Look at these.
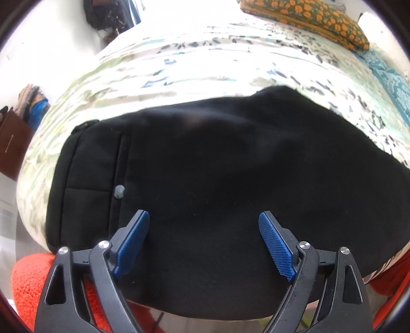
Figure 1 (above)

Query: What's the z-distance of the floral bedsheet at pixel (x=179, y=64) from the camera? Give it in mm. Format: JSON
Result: {"answer_mm": 268}
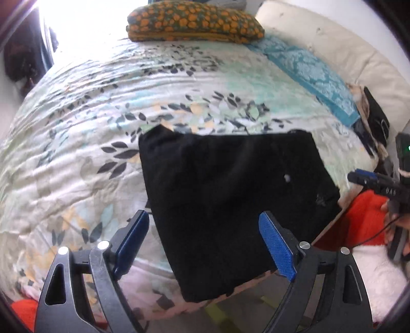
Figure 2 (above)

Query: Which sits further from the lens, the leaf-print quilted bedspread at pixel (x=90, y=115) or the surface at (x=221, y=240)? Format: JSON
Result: {"answer": "leaf-print quilted bedspread at pixel (x=90, y=115)"}
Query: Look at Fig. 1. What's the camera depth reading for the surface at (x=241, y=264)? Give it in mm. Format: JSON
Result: {"answer_mm": 102}
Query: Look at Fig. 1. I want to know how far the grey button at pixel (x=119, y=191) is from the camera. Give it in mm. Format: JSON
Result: {"answer_mm": 122}
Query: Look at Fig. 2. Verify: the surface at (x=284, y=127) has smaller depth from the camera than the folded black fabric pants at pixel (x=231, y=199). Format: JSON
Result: {"answer": false}
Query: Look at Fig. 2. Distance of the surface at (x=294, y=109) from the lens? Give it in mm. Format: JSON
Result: {"answer_mm": 439}
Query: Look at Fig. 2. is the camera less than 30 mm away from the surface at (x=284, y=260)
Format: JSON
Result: {"answer": false}
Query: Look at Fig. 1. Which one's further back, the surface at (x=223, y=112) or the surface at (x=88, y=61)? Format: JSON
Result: {"answer": "surface at (x=88, y=61)"}
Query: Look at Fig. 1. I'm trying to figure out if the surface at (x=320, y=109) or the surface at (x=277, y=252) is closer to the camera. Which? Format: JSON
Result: {"answer": "surface at (x=277, y=252)"}
